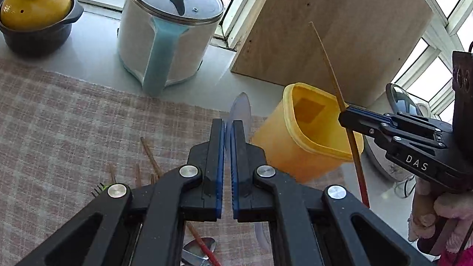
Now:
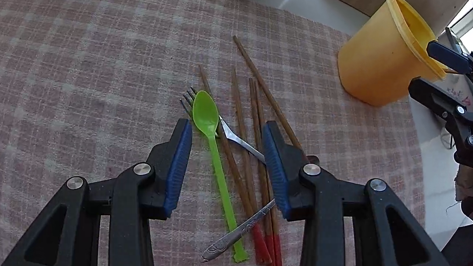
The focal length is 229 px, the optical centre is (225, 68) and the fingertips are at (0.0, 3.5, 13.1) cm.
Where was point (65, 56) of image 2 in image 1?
[14, 149]
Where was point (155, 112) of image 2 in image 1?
[77, 199]
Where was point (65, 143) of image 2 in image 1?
[17, 213]
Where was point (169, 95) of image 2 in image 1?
[86, 187]
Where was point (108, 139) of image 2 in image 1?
[45, 214]
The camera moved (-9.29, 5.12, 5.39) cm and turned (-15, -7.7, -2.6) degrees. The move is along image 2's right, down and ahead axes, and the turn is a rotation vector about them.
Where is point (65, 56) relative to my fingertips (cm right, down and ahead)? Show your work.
In image 1: (14, 149)
Lens distortion: too large to triangulate
Depth ≈ 19.7 cm
Right of the camera ≈ -16.9 cm
Down from the camera ≈ -1.2 cm
Offset = (right, down, depth) − fingertips = (-16.9, -1.2, 19.7) − (0.0, 3.5, 13.1) = (-16.9, -4.7, 6.6) cm
Is that point where the fingertips would close? no
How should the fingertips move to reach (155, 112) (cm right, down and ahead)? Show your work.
In image 1: (77, 199)
Lens distortion: too large to triangulate
Depth ≈ 20.7 cm
Right of the camera ≈ -6.6 cm
Down from the camera ≈ 4.2 cm
Offset = (right, down, depth) − fingertips = (-6.6, 4.2, 20.7) − (0.0, 3.5, 13.1) = (-6.6, 0.7, 7.6) cm
Is that point where the fingertips would close? no
